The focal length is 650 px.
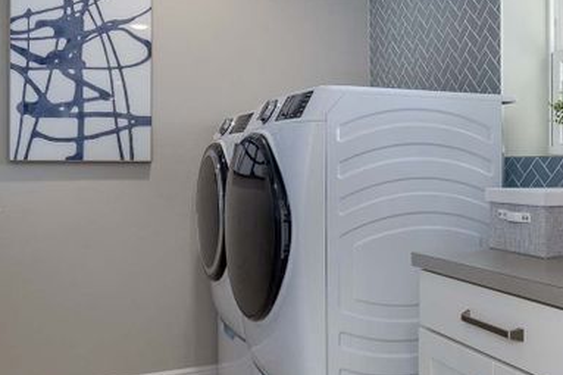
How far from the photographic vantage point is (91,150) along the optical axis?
125 inches

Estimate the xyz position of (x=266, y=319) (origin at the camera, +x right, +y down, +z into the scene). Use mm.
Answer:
(-38, 413, 2033)

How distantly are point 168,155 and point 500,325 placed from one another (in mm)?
2257

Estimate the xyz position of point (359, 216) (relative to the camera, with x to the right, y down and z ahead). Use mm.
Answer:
(226, 85, 1834)

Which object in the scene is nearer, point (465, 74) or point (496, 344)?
point (496, 344)

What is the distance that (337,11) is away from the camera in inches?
140

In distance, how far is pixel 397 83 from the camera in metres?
3.22

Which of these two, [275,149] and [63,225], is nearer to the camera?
[275,149]

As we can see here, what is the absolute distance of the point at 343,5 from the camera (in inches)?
140

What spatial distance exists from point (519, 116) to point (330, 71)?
4.74 feet

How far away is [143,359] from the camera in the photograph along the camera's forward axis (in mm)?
3251

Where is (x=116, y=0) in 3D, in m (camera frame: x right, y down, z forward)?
(-0.71, -0.83, 3.21)

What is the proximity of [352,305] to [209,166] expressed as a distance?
1.10 m

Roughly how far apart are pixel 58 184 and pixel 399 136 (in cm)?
185

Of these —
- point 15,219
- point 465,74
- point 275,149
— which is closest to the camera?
point 275,149

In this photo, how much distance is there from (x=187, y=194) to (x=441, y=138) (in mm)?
1676

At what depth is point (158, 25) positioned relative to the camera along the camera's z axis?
330cm

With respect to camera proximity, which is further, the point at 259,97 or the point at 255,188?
the point at 259,97

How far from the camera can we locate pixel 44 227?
3.14 m

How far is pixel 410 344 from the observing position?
6.18 feet

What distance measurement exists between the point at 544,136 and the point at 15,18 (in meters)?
2.27

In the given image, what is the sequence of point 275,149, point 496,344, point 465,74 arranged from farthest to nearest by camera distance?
point 465,74 → point 275,149 → point 496,344

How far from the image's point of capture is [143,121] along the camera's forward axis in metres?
3.22
